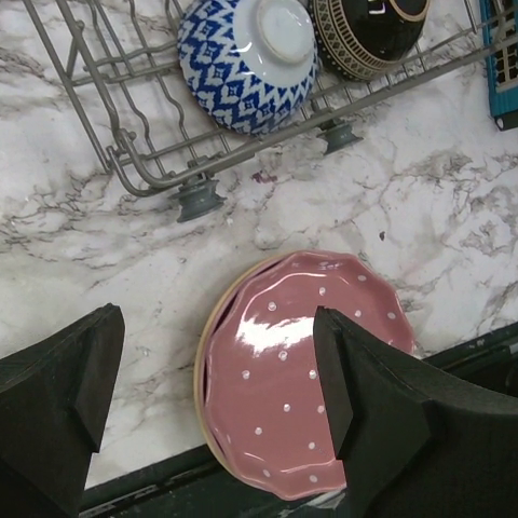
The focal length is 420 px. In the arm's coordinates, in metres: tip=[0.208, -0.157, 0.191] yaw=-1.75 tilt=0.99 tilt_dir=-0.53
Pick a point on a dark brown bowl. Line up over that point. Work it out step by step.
Dark brown bowl: pixel (364, 35)
Going straight down, the gripper lands at: (113, 296)
Error right in the image ~ 0.188 m
Error up in the image ~ 0.214 m
Image right, in the arm's axes = (cos(yaw), sin(yaw)) = (cos(-1.75), sin(-1.75)) = (-0.178, -0.984)
Image up, in the arm's axes = (-sin(yaw), cos(yaw)) = (0.984, -0.178)
Move = error right * image right + error up * image up = 0.188 * (-0.178, -0.984) + 0.214 * (0.984, -0.178) = (0.177, -0.223) m
Target = tip + move = (0.208, -0.157) + (0.177, -0.223) = (0.385, -0.380) m
Length of the move = sqrt(0.177**2 + (-0.223)**2) = 0.285 m
Lined up before the move (within 0.02 m)? 0.285 >= 0.02, so no
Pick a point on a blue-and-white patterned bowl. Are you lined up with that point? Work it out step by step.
Blue-and-white patterned bowl: pixel (246, 51)
Going straight down, the gripper lands at: (113, 296)
Error right in the image ~ 0.073 m
Error up in the image ~ 0.169 m
Image right, in the arm's axes = (cos(yaw), sin(yaw)) = (cos(-1.75), sin(-1.75)) = (-0.178, -0.984)
Image up, in the arm's axes = (-sin(yaw), cos(yaw)) = (0.984, -0.178)
Move = error right * image right + error up * image up = 0.073 * (-0.178, -0.984) + 0.169 * (0.984, -0.178) = (0.153, -0.102) m
Target = tip + move = (0.208, -0.157) + (0.153, -0.102) = (0.361, -0.259) m
Length of the move = sqrt(0.153**2 + (-0.102)**2) = 0.184 m
Lined up (within 0.02 m)? 0.184 >= 0.02, so no
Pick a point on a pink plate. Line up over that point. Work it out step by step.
Pink plate: pixel (262, 404)
Going straight down, the gripper lands at: (113, 296)
Error right in the image ~ 0.110 m
Error up in the image ~ -0.086 m
Image right, in the arm's axes = (cos(yaw), sin(yaw)) = (cos(-1.75), sin(-1.75)) = (-0.178, -0.984)
Image up, in the arm's axes = (-sin(yaw), cos(yaw)) = (0.984, -0.178)
Move = error right * image right + error up * image up = 0.110 * (-0.178, -0.984) + (-0.086) * (0.984, -0.178) = (-0.104, -0.093) m
Target = tip + move = (0.208, -0.157) + (-0.104, -0.093) = (0.104, -0.250) m
Length of the move = sqrt((-0.104)**2 + (-0.093)**2) = 0.140 m
Lined up before the move (within 0.02 m)? 0.140 >= 0.02, so no
